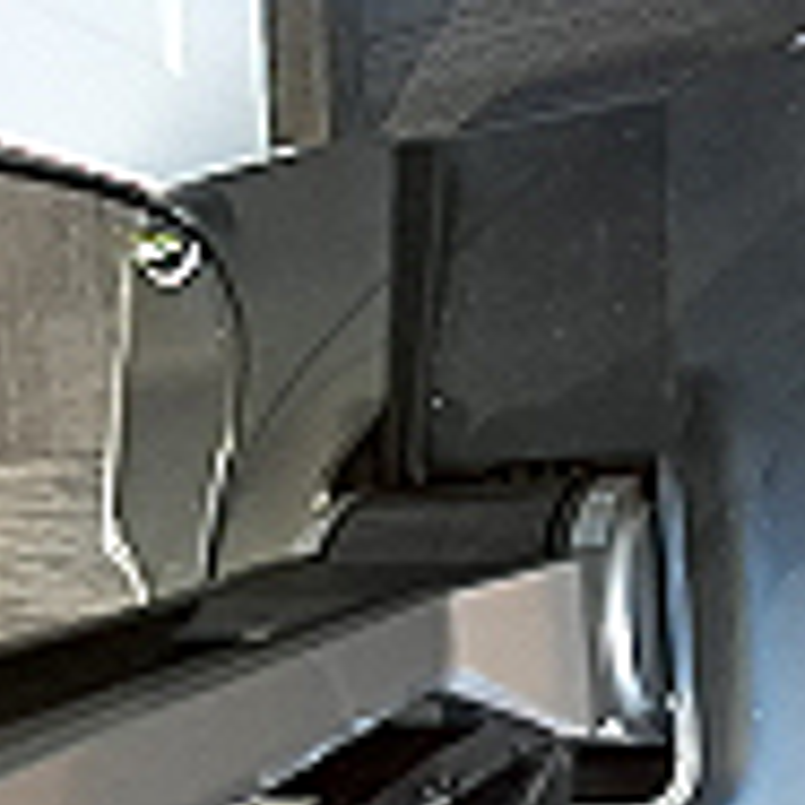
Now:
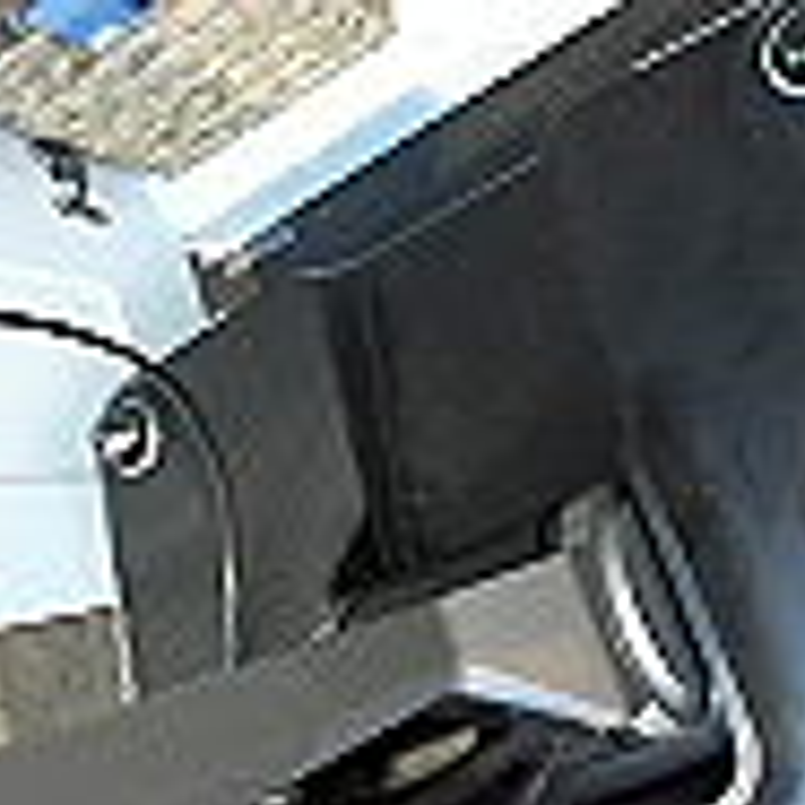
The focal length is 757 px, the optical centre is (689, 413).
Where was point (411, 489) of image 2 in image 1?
[433, 393]
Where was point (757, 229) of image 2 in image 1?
out of view
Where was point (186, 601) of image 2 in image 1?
[184, 426]
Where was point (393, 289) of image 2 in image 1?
[473, 180]
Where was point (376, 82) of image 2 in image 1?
out of view
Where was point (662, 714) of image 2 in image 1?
[621, 720]
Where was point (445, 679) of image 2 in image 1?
[436, 677]
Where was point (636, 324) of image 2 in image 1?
[711, 316]
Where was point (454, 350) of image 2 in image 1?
[517, 267]
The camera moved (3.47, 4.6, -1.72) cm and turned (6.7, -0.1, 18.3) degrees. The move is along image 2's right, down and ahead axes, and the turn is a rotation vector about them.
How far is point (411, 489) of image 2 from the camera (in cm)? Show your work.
In image 1: (433, 393)
Lens distortion: small
Corrected for the turn = (433, 393) rotated by (-6.7, 0.1, -18.3) degrees = (453, 562)
Shift in y = 562 - 489 = 73 px
Pixels from centre = 562 - 413 = 149 px
Depth = (focal length * move down - pixels from centre * move ahead) / shift = (757 * 4.6 - 149 * (-1.72)) / 73 = (3482.2 - (-256.28)) / 73 = 3738.48 / 73 = 51.2 cm
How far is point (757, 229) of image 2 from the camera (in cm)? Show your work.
In image 1: out of view, so can't triangulate
Depth by eye ≈ 43.0 cm
